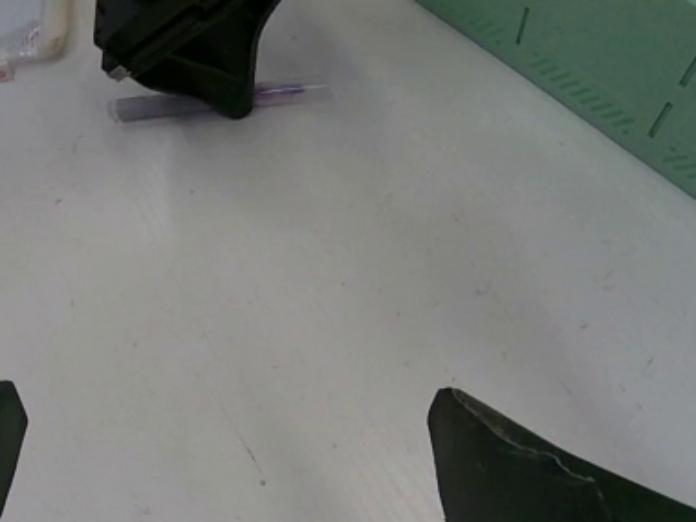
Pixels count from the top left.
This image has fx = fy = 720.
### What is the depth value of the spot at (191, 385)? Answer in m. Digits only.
0.320

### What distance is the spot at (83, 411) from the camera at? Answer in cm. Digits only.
31.4

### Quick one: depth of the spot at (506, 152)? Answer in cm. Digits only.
37.5

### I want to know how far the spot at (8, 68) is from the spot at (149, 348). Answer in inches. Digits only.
8.0

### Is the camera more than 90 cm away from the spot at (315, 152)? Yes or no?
No.

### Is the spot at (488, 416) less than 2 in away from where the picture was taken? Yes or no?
No.

